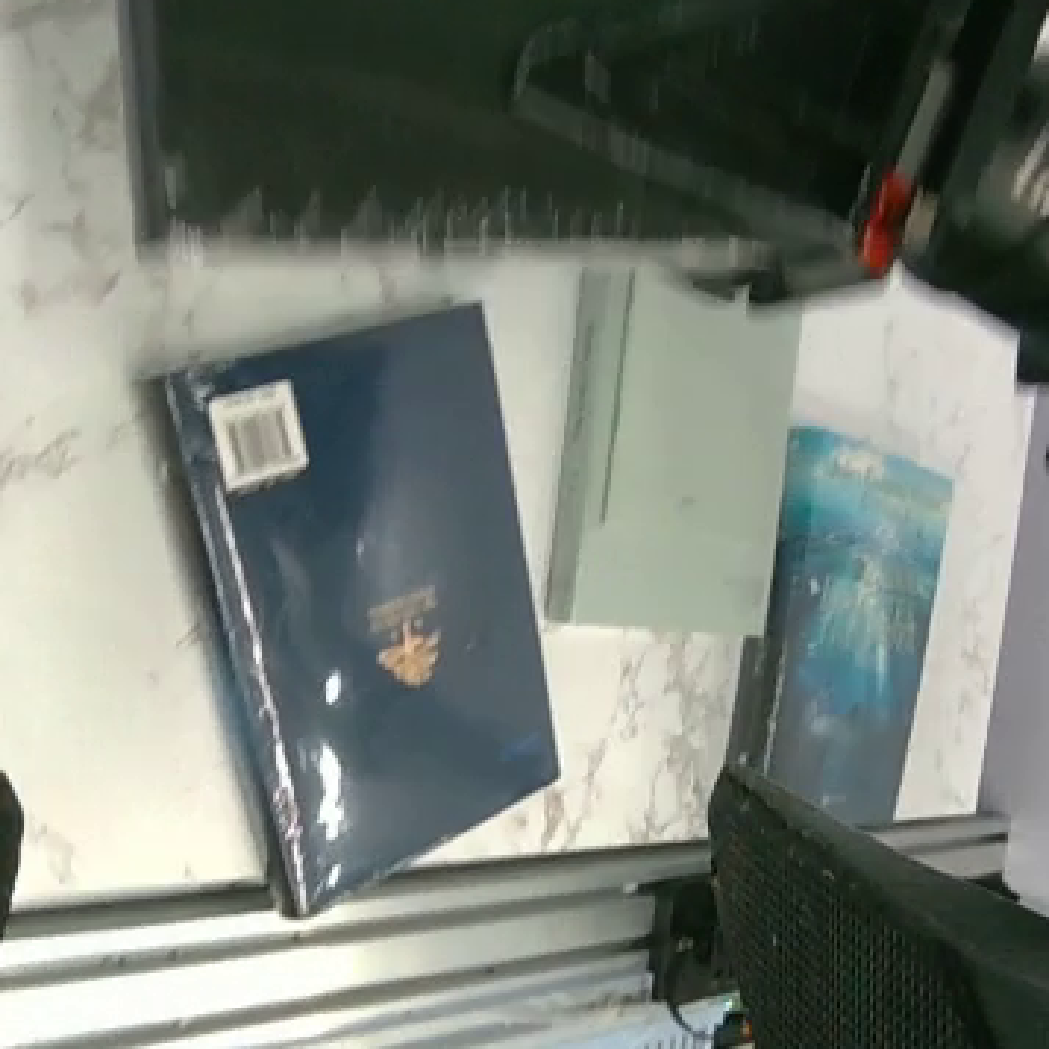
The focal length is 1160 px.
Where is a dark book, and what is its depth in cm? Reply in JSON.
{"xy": [348, 453], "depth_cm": 44.0}
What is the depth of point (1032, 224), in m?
0.272
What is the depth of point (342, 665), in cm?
45.1
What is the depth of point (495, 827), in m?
0.543
